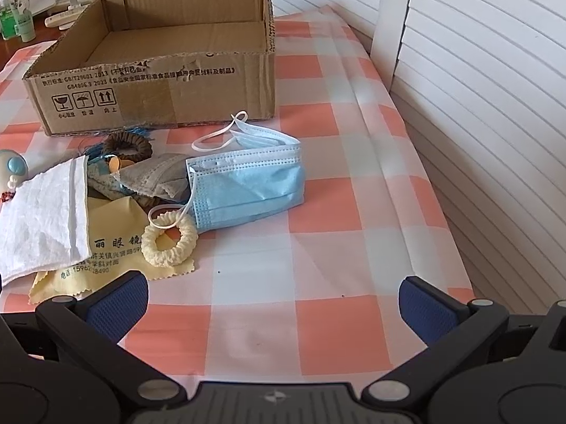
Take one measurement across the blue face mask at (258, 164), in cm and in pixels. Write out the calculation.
True span ~ 8.3 cm
Endpoints: (188, 178), (300, 156)
Apparent span = sqrt((300 - 188)**2 + (178 - 156)**2) = 114 px
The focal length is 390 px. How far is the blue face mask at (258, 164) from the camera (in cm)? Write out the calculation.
Distance from the camera = focal length * true span / apparent span = 390 * 8.3 / 114 = 28.4 cm
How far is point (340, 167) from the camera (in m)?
0.342
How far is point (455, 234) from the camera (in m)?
0.487
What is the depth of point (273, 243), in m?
0.288
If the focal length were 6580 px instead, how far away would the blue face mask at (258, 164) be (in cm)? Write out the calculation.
Distance from the camera = focal length * true span / apparent span = 6580 * 8.3 / 114 = 479.1 cm
